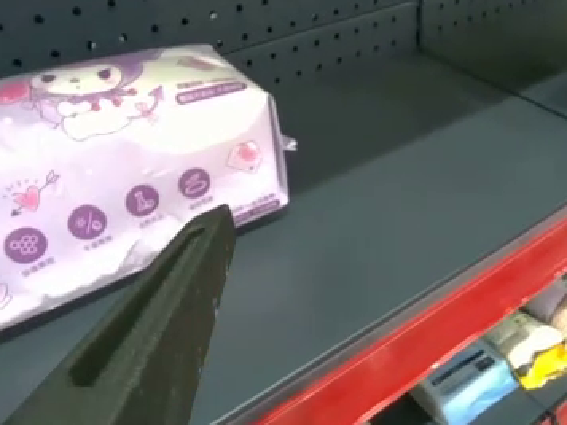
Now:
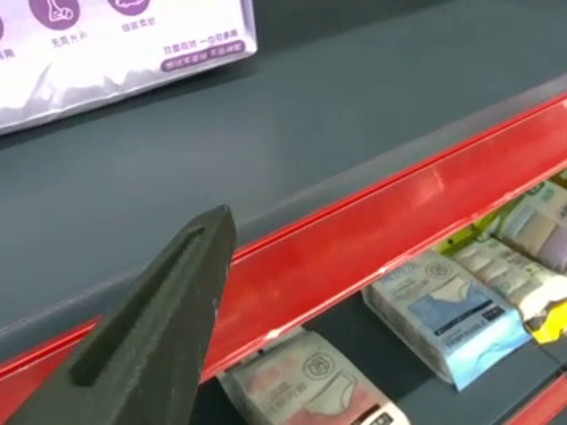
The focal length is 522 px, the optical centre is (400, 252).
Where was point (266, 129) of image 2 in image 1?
[300, 282]
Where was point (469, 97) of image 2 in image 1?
[458, 249]
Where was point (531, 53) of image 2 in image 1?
[509, 196]
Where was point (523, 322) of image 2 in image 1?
[511, 370]
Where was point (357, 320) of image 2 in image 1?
hidden
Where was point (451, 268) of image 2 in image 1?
hidden
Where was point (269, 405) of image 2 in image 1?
out of view
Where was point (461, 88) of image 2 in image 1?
[452, 238]
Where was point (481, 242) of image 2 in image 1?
hidden
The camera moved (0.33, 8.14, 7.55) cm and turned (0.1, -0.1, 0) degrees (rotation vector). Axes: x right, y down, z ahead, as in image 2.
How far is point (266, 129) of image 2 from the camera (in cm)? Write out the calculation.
Match in image 1: (300, 282)
Lens distortion: small
Without the rotation = (300, 282) rotated by (-0.1, 0.1, 0) degrees = (301, 283)
Shift in y = 283 - 129 = 154 px
Pixels from centre = 283 - 252 = 31 px
Depth = (focal length * move down - pixels from centre * move ahead) / shift = (522 * 8.14 - 31 * 7.55) / 154 = (4249.08 - 234.05) / 154 = 4015.03 / 154 = 26.1 cm
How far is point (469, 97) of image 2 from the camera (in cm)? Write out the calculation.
Match in image 1: (458, 249)
Lens distortion: small
Without the rotation = (458, 249) rotated by (-0.1, 0.1, 0) degrees = (459, 250)
Shift in y = 250 - 97 = 153 px
Pixels from centre = 250 - 252 = -2 px
Depth = (focal length * move down - pixels from centre * move ahead) / shift = (522 * 8.14 - (-2) * 7.55) / 153 = (4249.08 - (-15.1)) / 153 = 4264.18 / 153 = 27.9 cm
